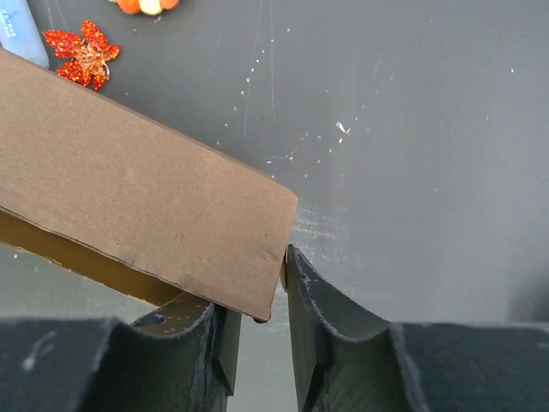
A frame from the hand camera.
vector from the fingertips to the red glitter star, camera axes (x right, y down, z forward), in centimeters?
(-12.5, -13.0, 8.3)
